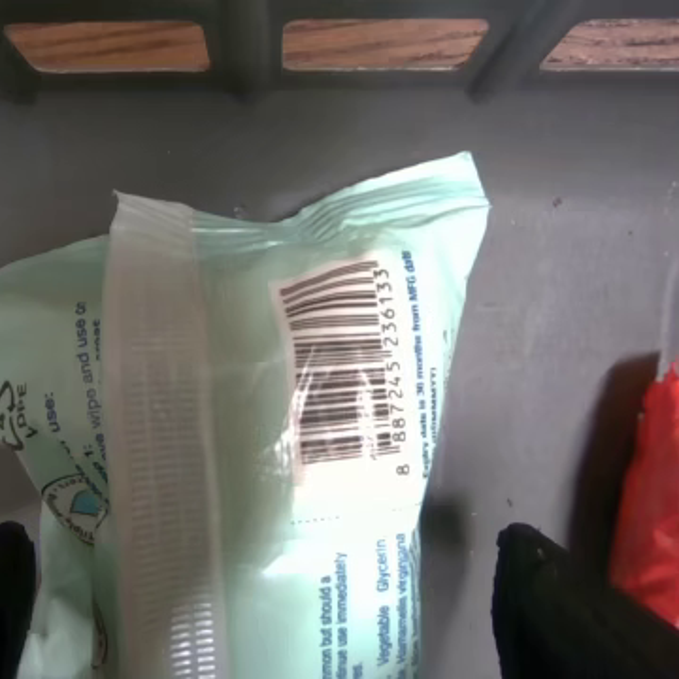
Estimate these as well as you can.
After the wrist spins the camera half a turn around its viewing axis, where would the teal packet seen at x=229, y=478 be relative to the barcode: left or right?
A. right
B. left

A.

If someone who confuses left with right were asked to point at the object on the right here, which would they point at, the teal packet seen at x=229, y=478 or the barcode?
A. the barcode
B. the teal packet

B.

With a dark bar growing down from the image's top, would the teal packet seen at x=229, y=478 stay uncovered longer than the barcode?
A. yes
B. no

A.

